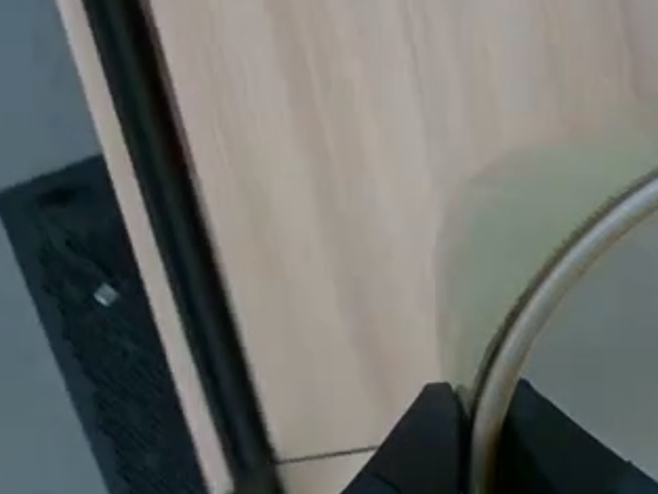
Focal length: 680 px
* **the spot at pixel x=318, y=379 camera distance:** 33.1 cm.
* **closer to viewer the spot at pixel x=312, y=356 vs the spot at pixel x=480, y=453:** The spot at pixel x=480, y=453.
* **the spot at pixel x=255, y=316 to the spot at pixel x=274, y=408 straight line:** 4.8 cm.
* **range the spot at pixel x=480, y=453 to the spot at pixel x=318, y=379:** 24.7 cm.
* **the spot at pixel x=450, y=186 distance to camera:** 30.1 cm.
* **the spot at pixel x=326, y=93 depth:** 31.5 cm.
